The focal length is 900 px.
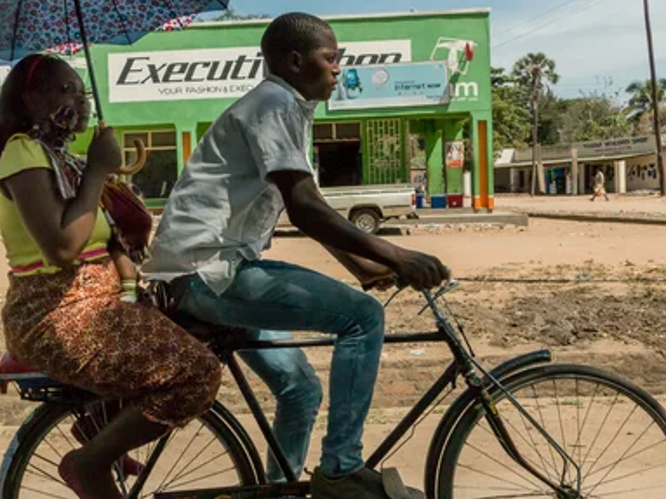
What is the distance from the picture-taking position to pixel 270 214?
2693 millimetres

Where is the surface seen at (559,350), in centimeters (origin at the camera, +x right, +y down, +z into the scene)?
(148, 66, 608)

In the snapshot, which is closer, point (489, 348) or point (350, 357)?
point (350, 357)

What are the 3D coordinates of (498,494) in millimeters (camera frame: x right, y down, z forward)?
(549, 819, 3109)

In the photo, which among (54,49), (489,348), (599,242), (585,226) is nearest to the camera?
(54,49)

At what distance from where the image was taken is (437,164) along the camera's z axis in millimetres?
26482

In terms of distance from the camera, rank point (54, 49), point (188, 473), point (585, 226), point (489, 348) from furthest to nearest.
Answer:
point (585, 226) > point (489, 348) > point (54, 49) > point (188, 473)

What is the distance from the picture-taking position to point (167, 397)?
2.56m

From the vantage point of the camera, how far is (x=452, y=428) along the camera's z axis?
9.11 ft

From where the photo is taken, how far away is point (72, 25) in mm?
3660

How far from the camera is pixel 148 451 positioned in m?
2.86

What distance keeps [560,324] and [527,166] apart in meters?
65.3

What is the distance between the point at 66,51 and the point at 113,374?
72.0 inches

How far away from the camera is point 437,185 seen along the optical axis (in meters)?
26.4

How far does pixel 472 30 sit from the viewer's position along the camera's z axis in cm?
2498

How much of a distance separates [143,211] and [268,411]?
2.53 meters

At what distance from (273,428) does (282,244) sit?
53.0 feet

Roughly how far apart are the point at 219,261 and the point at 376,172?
24064mm

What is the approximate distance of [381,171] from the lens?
87.0ft

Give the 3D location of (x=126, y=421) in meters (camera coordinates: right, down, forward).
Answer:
(-0.60, 0.50, 2.59)

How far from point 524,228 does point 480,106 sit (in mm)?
4099

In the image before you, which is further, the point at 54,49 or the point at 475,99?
the point at 475,99

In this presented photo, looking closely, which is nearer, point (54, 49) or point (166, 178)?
point (54, 49)
